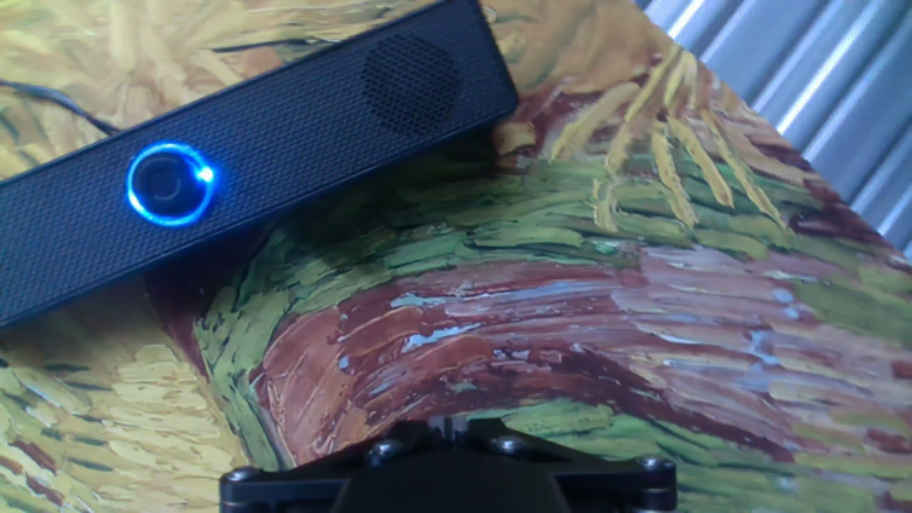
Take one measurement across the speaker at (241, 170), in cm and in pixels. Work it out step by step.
True size ~ 5.9 cm
Edges: (211, 96), (262, 220)
Size in pixels = sqrt((262 - 211)**2 + (220 - 96)**2) = 134 px
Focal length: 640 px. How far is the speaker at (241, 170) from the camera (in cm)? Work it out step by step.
Distance = focal length * true size / size in pixels = 640 * 5.9 / 134 = 28.2 cm
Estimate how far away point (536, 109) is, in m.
0.35
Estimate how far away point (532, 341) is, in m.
0.35
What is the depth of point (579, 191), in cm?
35.0
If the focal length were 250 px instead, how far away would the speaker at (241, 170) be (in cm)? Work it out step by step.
Distance = focal length * true size / size in pixels = 250 * 5.9 / 134 = 11.0 cm
